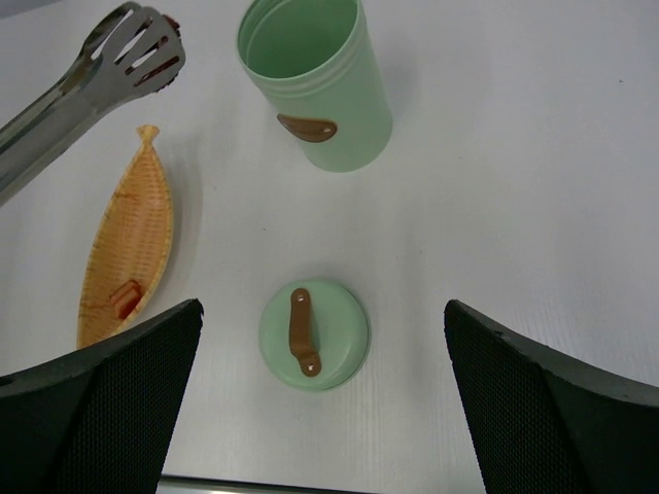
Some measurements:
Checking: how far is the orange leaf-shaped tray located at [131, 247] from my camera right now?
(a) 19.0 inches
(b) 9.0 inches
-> (a)
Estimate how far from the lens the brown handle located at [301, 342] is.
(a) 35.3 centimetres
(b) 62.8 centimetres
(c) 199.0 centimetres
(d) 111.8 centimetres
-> (a)
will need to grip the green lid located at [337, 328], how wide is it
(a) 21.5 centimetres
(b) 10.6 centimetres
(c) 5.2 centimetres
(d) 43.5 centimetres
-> (b)
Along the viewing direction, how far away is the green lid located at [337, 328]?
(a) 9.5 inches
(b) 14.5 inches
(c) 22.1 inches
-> (b)
